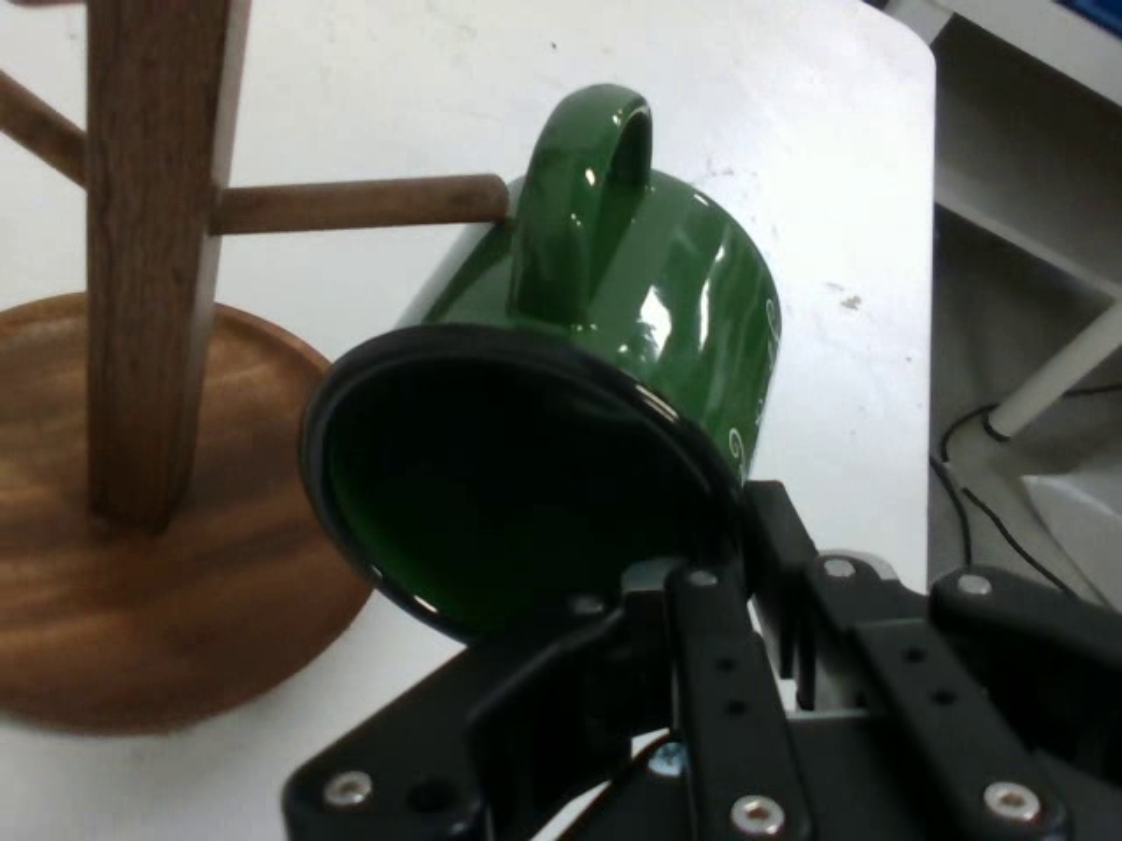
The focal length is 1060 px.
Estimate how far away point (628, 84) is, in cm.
55.5
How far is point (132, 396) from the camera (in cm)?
27.3
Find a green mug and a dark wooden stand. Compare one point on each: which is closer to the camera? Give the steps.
Green mug: pixel (547, 433), depth ≈ 23.8 cm
Dark wooden stand: pixel (172, 579), depth ≈ 30.8 cm
Depths: 23.8 < 30.8
Closer to the camera: green mug
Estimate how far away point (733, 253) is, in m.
0.218
